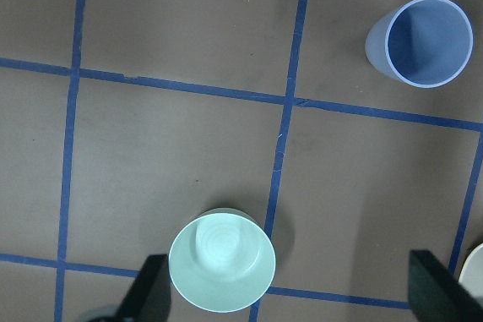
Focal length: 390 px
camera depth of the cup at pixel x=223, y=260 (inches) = 18.5
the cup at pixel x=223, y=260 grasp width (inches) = 4.4
